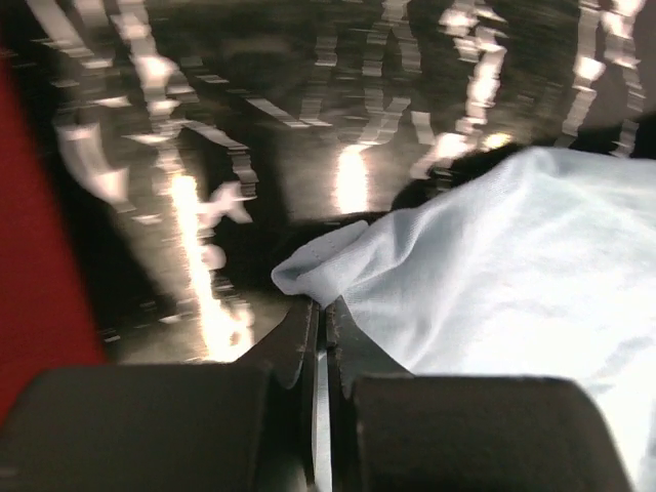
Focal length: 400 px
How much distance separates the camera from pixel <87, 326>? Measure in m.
Maybe 0.104 m.
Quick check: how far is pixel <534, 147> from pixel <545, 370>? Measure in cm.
Best guess: 10.6 cm.
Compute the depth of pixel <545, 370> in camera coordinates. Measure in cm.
Approximately 18.7 cm.
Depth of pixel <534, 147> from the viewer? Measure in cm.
Somewhere near 14.8 cm.
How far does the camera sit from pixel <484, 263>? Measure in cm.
15.8 cm, roughly.
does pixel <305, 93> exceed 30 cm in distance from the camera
Nope.
